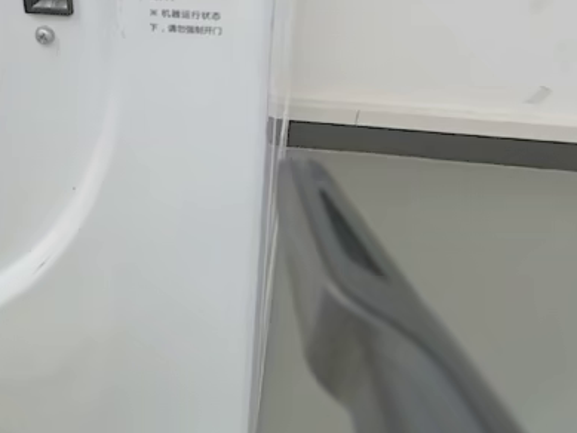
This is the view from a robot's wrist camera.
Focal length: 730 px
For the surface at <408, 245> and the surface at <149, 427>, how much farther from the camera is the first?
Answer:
roughly 44.0 cm
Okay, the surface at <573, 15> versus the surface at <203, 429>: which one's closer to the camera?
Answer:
the surface at <203, 429>
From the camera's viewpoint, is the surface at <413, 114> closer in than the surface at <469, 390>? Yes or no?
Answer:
no
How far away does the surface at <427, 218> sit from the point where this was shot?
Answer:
roughly 95.2 cm
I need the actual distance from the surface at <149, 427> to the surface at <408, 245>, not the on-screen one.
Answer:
roughly 50.3 cm
